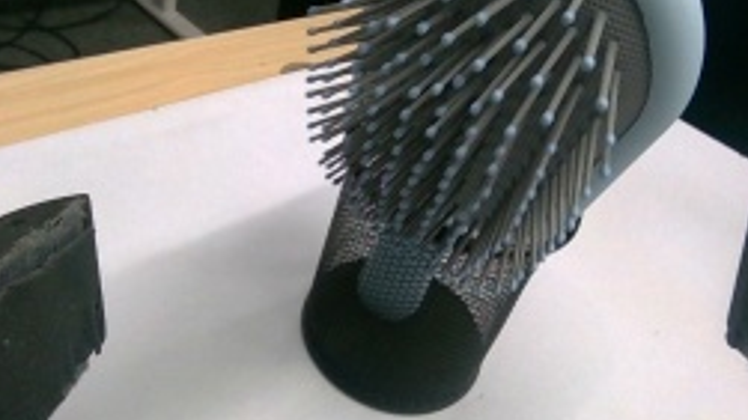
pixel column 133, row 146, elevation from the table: 0.000 m
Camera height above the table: 0.227 m
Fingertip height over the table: 0.156 m
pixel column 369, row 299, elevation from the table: 0.048 m
